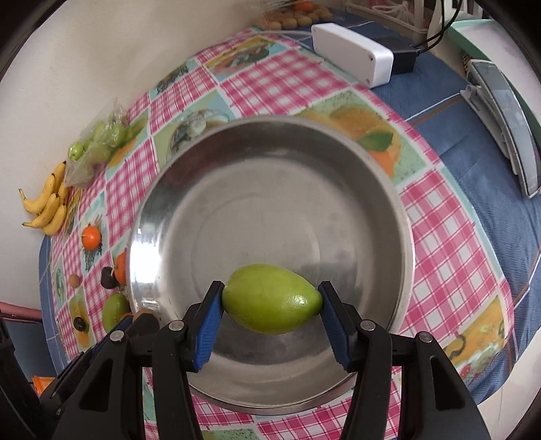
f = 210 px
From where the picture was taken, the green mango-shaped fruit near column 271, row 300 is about 9.5 centimetres away.
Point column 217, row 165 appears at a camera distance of 18.6 centimetres.
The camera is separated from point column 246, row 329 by 15.2 centimetres.
